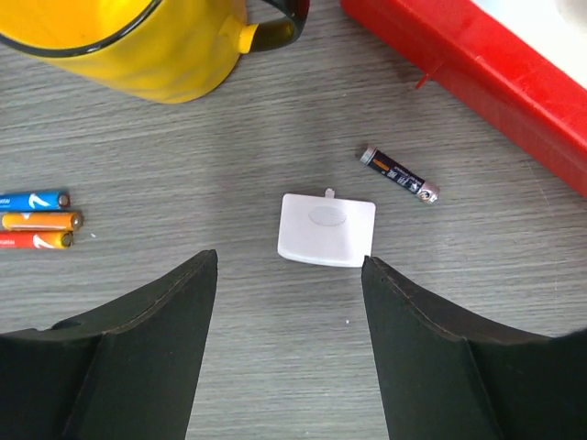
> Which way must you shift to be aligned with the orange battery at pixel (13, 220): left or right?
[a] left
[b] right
[a] left
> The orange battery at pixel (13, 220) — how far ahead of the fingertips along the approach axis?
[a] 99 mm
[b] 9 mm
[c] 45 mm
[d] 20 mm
[c] 45 mm
